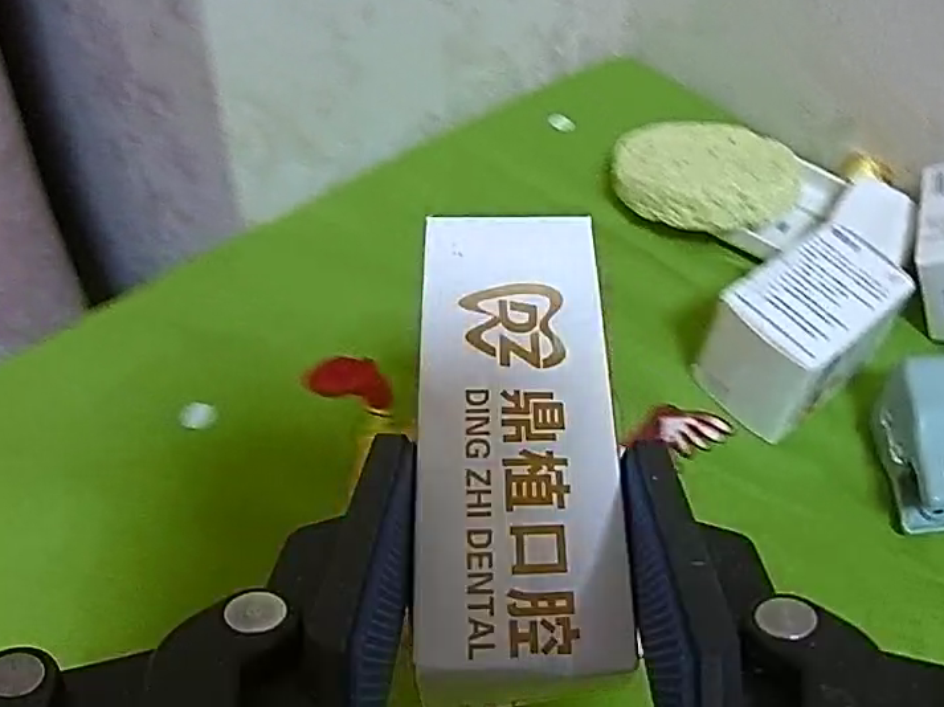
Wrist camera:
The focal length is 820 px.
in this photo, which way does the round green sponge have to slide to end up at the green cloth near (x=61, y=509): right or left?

left

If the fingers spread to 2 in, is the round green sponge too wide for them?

yes

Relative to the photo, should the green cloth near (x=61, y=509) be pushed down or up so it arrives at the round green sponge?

up

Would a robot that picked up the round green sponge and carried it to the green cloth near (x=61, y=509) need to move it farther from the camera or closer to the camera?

closer

